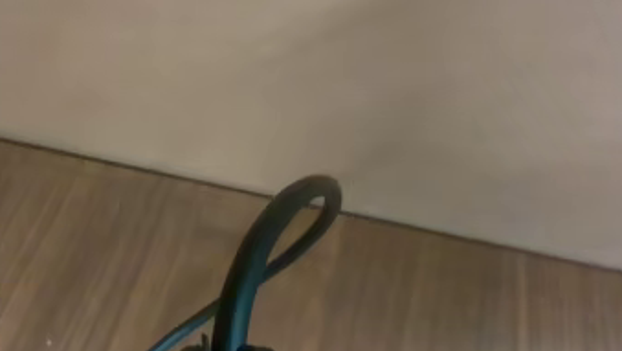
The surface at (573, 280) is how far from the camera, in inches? Roughly 16.4 inches
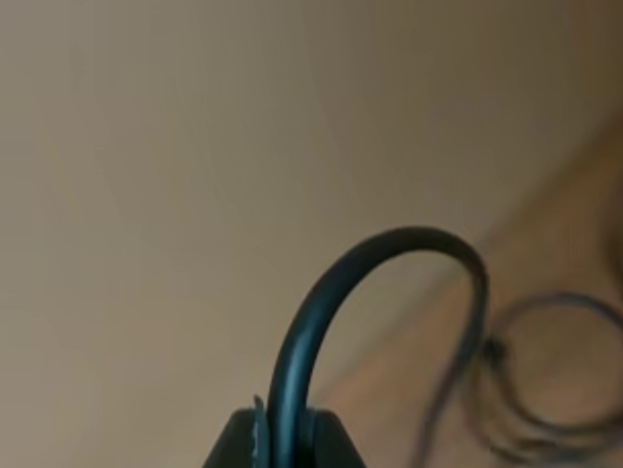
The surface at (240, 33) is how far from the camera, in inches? Roughly 16.7 inches
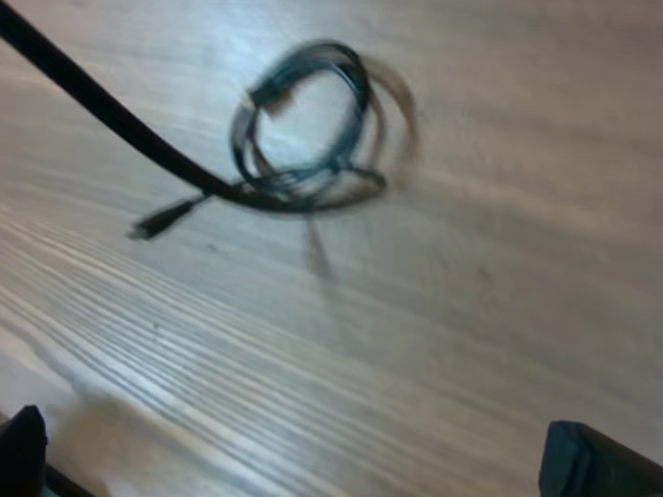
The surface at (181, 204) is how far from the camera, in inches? Roughly 16.9 inches
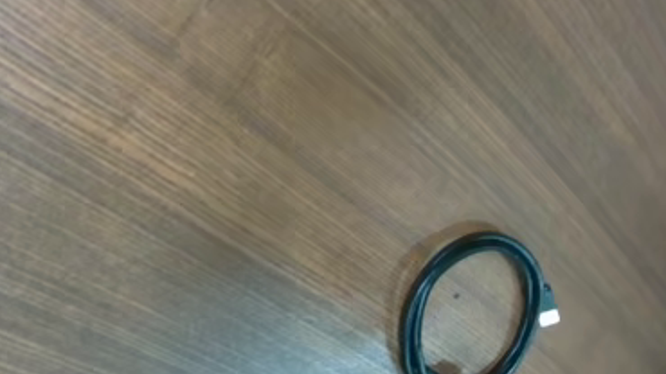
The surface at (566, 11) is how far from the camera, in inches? Roughly 15.1 inches
